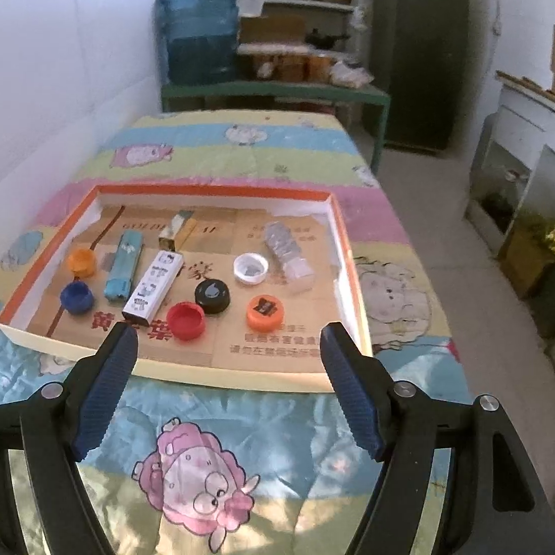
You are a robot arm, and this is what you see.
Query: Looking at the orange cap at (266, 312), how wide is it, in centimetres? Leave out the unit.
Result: 2.9
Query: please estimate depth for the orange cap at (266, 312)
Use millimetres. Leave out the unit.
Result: 240
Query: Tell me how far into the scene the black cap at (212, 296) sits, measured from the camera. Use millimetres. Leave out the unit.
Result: 254
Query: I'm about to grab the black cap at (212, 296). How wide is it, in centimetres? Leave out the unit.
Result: 2.8
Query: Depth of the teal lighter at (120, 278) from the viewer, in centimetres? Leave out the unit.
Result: 27.1
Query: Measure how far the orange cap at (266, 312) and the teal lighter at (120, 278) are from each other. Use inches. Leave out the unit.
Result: 5.3
